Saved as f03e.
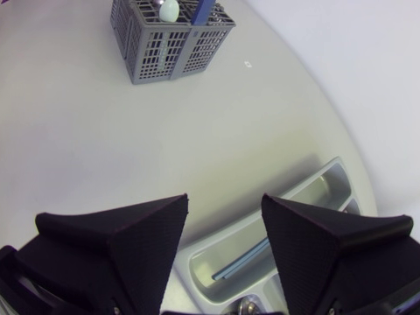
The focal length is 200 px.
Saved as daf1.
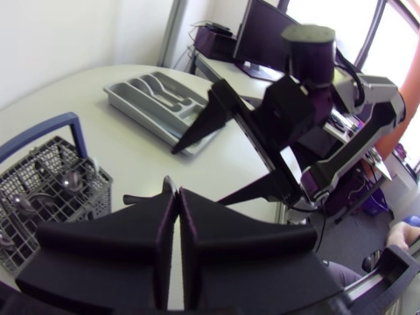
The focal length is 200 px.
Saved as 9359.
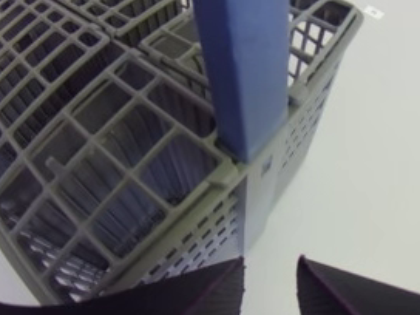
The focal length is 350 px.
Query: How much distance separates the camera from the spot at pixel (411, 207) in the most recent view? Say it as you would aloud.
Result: eight inches
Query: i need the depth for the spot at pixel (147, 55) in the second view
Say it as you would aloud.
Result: forty-four inches
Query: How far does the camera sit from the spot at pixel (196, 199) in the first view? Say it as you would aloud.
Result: ten inches
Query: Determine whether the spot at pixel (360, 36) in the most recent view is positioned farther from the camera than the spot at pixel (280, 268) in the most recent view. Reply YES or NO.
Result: YES
